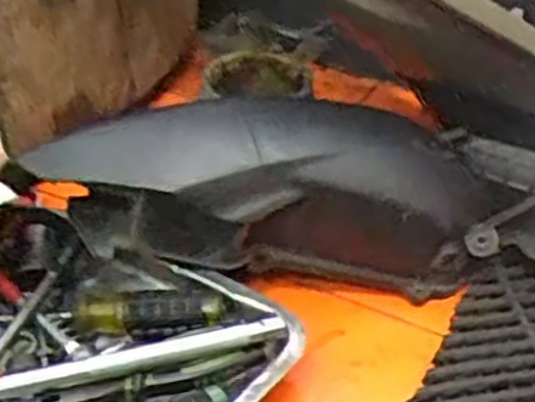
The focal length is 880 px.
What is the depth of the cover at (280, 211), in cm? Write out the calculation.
Opposite edges: (39, 147), (483, 217)
Actual size: about 35.3 cm
Size in the image = sqrt((483 - 39)^2 + (217 - 147)^2) = 449 px
Depth = focal length * actual size / size in the image = 880 * 35.3 / 449 = 69.2 cm
